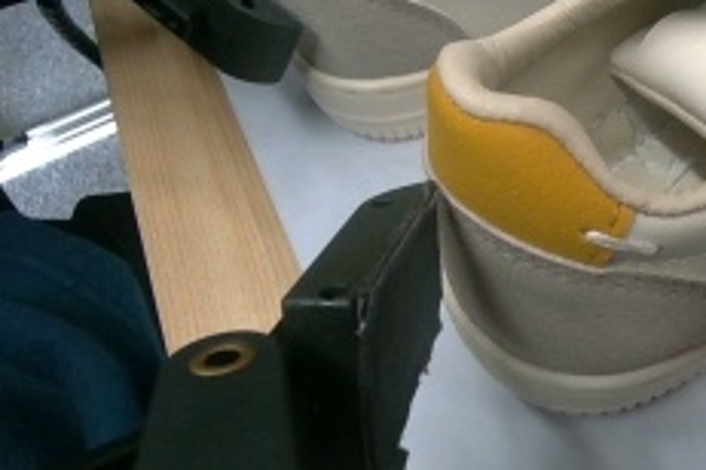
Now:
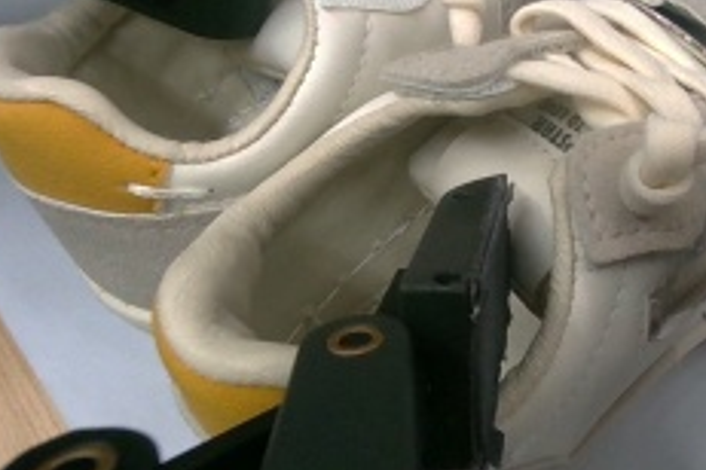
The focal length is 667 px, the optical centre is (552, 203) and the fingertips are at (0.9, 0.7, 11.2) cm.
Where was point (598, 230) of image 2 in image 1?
out of view
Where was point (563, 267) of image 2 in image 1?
out of view
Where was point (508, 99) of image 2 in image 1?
out of view
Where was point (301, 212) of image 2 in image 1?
[529, 65]
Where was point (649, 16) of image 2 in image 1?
out of view
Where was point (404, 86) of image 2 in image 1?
out of view
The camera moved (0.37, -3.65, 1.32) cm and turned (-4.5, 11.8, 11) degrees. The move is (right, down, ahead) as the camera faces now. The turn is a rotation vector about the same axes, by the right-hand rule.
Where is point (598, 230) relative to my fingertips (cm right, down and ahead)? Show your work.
Same point in image 1: out of view, so can't triangulate
Depth by eye ≈ 8.3 cm
Right of the camera = (x - centre x) × depth / focal length = (598 - 552) × 8.3 / 667 = 0.6 cm
Down from the camera = (y - centre y) × depth / focal length = (230 - 203) × 8.3 / 667 = 0.3 cm
From the fingertips = (right, down, depth) - fingertips = (0.6, 0.3, 8.3) - (0.9, 0.7, 11.2) = (-0.3, -0.4, -2.9) cm
Would the fingertips close on that exact spot? maybe
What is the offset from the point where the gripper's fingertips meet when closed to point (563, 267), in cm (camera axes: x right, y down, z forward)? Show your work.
Same point in image 1: out of view, so can't triangulate
Depth by eye ≈ 8.2 cm
Right of the camera = (x - centre x) × depth / focal length = (563 - 552) × 8.2 / 667 = 0.1 cm
Down from the camera = (y - centre y) × depth / focal length = (267 - 203) × 8.2 / 667 = 0.8 cm
From the fingertips = (right, down, depth) - fingertips = (0.1, 0.8, 8.2) - (0.9, 0.7, 11.2) = (-0.8, 0.1, -3.0) cm
Would the fingertips close on that exact spot? maybe
